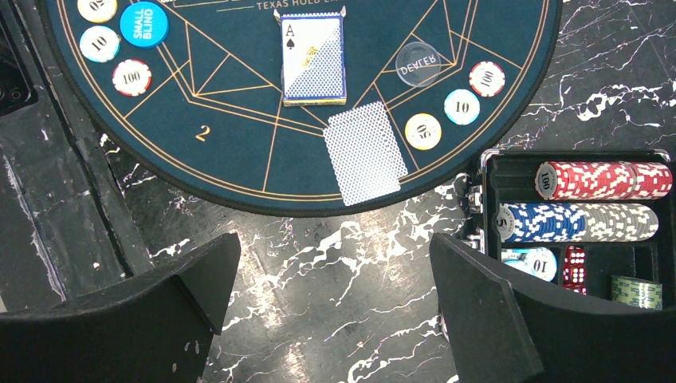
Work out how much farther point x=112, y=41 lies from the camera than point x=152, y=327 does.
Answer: About 28.8 centimetres
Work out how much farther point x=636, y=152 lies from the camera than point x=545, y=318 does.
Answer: About 29.3 centimetres
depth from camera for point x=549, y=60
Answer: About 39.3 centimetres
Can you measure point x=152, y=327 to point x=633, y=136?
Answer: About 50.7 centimetres
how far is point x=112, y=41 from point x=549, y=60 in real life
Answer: About 48.6 centimetres
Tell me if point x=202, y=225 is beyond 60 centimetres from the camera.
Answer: No
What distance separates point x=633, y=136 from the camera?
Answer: About 39.6 centimetres
